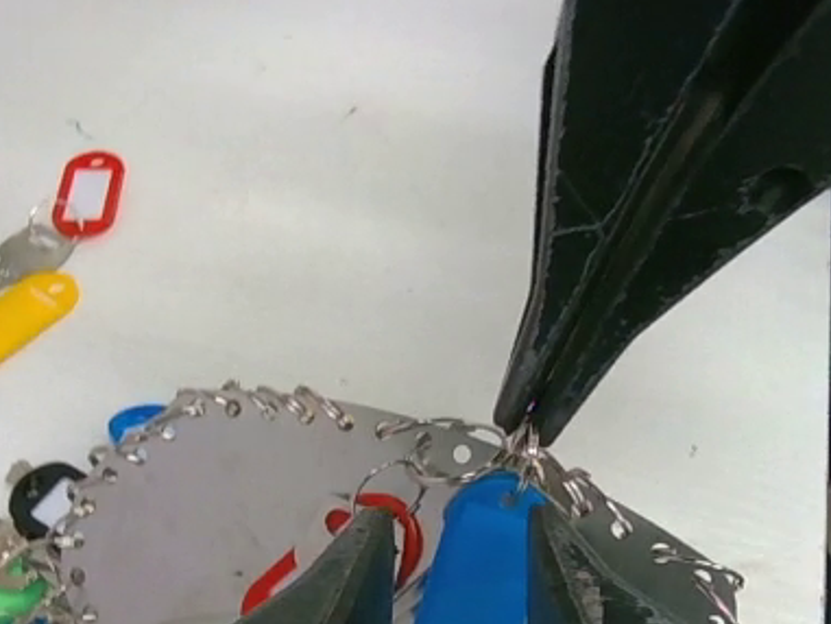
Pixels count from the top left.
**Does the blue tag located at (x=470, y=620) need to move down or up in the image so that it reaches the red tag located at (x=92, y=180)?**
up

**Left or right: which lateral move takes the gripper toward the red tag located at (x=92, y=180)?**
left

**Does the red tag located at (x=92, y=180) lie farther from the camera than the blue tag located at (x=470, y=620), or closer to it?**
farther

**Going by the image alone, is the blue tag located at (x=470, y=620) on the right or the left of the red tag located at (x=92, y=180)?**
right

